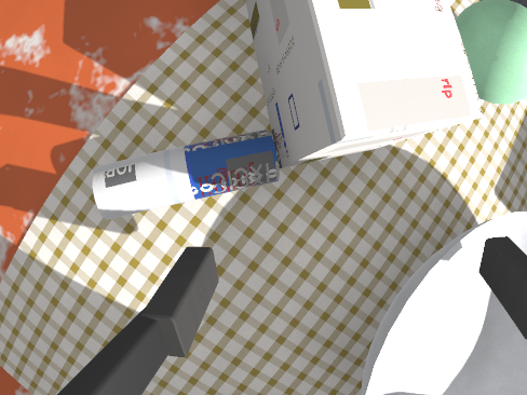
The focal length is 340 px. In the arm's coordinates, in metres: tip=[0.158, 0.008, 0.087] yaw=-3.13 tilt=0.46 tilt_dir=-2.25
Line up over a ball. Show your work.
Ball: pixel (504, 50)
Where the gripper would land: (317, 247)
Error right in the image ≈ 0.075 m
Error up in the image ≈ 0.085 m
Image right, in the arm's axes = (cos(yaw), sin(yaw)) = (cos(-3.13), sin(-3.13)) = (-1.000, -0.012)
Image up, in the arm's axes = (-sin(yaw), cos(yaw)) = (0.012, -1.000)
Move = error right × image right + error up × image up = 0.075 × (-1.000, -0.012) + 0.085 × (0.012, -1.000) = (-0.074, -0.086) m
Goal = tip + move = (0.158, 0.008) + (-0.074, -0.086) = (0.084, -0.078) m
Distance to move = √((-0.074)² + (-0.086)²) = 0.113 m
Lined up already (within 0.02 m)? 0.113 ≥ 0.02, so no
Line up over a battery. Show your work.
Battery: pixel (185, 174)
Where the gripper would land: (317, 247)
Error right in the image ≈ -0.054 m
Error up in the image ≈ 0.032 m
Image right, in the arm's axes = (cos(yaw), sin(yaw)) = (cos(-3.13), sin(-3.13)) = (-1.000, -0.012)
Image up, in the arm's axes = (-sin(yaw), cos(yaw)) = (0.012, -1.000)
Move = error right × image right + error up × image up = -0.054 × (-1.000, -0.012) + 0.032 × (0.012, -1.000) = (0.054, -0.031) m
Goal = tip + move = (0.158, 0.008) + (0.054, -0.031) = (0.212, -0.023) m
Distance to move = √(0.054² + (-0.031)²) = 0.062 m
Lined up already (within 0.02 m)? 0.062 ≥ 0.02, so no
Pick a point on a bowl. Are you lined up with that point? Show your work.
Bowl: pixel (465, 349)
Where the gripper would land: (317, 247)
Error right in the image ≈ 0.086 m
Error up in the image ≈ -0.068 m
Image right, in the arm's axes = (cos(yaw), sin(yaw)) = (cos(-3.13), sin(-3.13)) = (-1.000, -0.012)
Image up, in the arm's axes = (-sin(yaw), cos(yaw)) = (0.012, -1.000)
Move = error right × image right + error up × image up = 0.086 × (-1.000, -0.012) + (-0.068) × (0.012, -1.000) = (-0.087, 0.067) m
Goal = tip + move = (0.158, 0.008) + (-0.087, 0.067) = (0.071, 0.075) m
Distance to move = √((-0.087)² + 0.067²) = 0.110 m
Lined up (within 0.02 m)? 0.110 ≥ 0.02, so no
